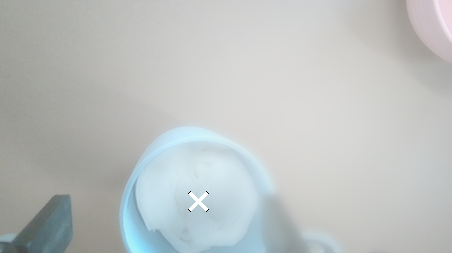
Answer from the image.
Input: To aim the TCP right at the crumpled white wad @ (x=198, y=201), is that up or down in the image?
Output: Down
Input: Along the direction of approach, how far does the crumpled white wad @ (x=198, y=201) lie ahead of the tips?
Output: 2.1 centimeters
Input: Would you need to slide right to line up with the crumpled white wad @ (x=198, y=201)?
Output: Yes
